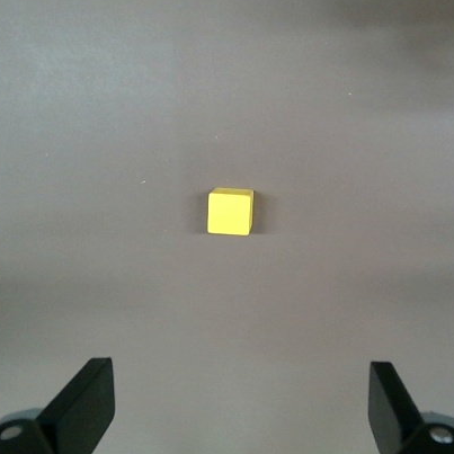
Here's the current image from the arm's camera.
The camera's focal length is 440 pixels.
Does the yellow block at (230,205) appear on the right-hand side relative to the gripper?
no
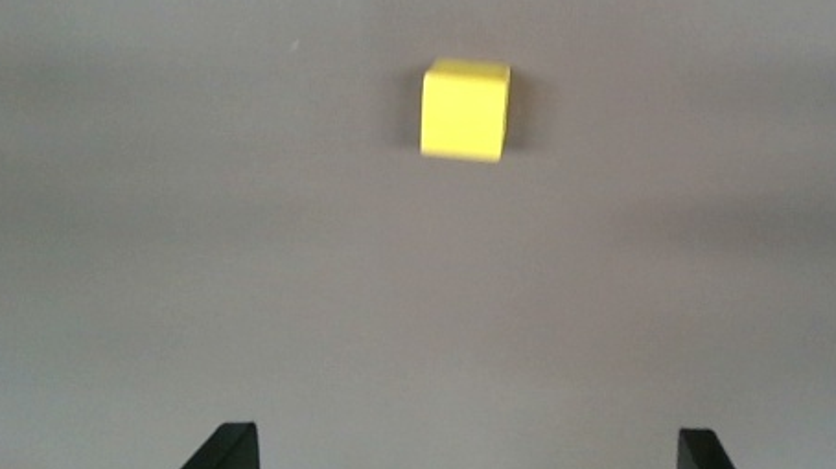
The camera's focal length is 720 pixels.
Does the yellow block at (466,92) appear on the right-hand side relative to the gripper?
no
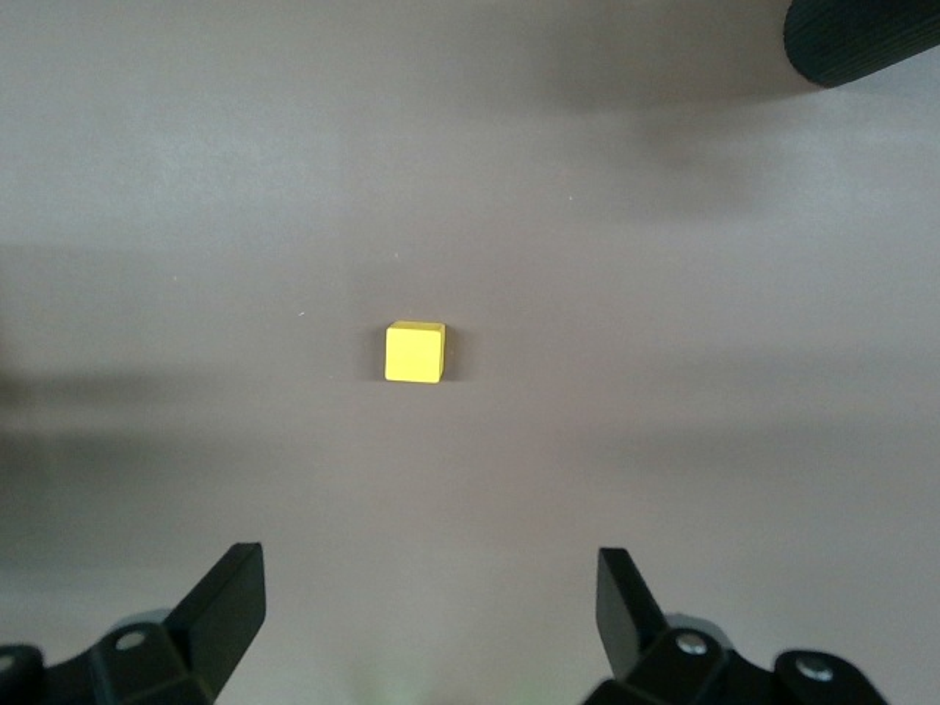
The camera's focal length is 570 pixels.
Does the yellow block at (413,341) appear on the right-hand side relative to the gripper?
no
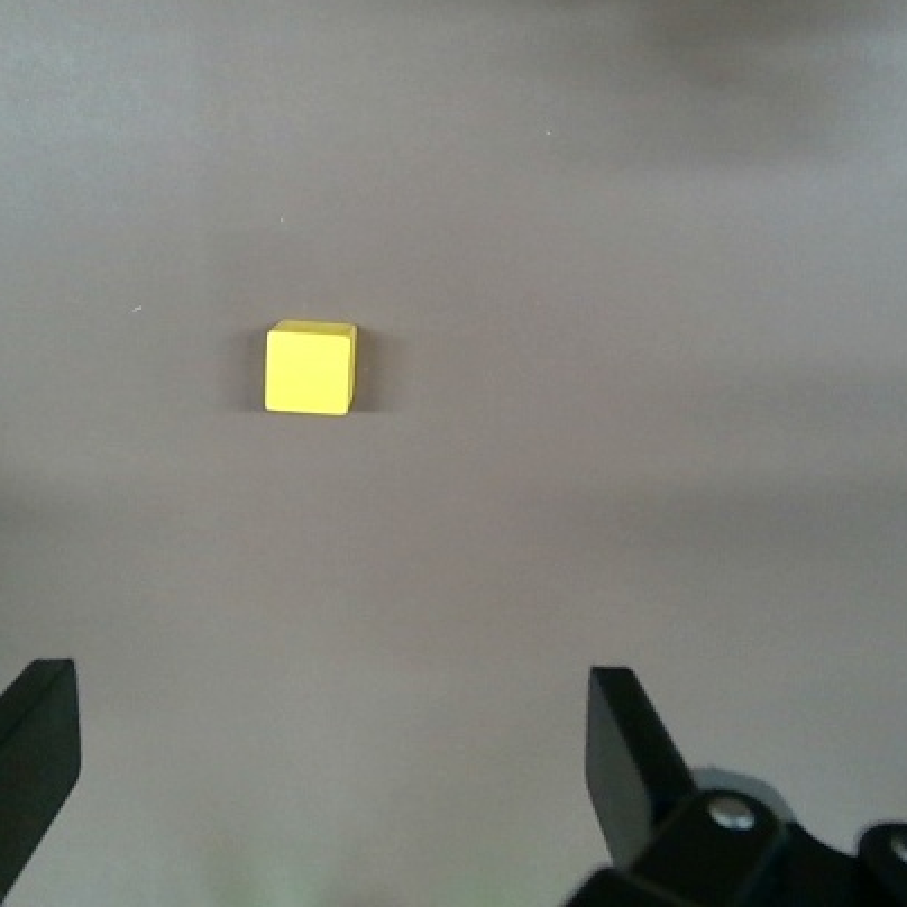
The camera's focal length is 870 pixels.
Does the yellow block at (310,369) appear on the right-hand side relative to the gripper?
no
